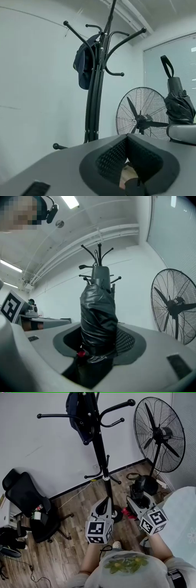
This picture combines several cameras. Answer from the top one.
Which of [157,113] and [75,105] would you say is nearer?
[157,113]

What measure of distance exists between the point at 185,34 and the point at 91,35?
5.279 feet

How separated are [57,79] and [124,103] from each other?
0.882 m

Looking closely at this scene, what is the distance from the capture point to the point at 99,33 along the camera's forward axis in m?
0.372

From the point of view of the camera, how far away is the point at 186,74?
68.6cm

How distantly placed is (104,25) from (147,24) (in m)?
0.850

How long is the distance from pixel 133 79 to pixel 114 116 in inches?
33.13

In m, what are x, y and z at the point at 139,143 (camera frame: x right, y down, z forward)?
(0.040, 0.050, 0.073)

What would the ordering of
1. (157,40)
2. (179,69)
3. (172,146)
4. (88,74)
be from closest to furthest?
(172,146) < (88,74) < (179,69) < (157,40)

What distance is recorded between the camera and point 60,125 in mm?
967

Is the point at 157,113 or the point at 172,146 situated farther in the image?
the point at 157,113

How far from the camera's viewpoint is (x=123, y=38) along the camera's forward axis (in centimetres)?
154.7

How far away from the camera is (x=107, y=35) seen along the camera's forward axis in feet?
1.188

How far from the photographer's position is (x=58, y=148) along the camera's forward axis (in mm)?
272

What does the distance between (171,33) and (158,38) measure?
26.9 centimetres

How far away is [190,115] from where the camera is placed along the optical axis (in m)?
0.082

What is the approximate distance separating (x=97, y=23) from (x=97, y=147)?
5.907 ft

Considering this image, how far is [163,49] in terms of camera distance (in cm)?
101.0

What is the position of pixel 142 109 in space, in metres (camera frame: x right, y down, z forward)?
(0.480, 0.140, 0.815)

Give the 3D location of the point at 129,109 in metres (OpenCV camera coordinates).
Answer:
(0.380, 0.146, 0.969)

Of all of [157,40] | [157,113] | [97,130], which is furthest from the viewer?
[157,40]

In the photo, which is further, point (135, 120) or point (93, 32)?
point (93, 32)

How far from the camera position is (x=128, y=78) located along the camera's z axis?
4.991ft
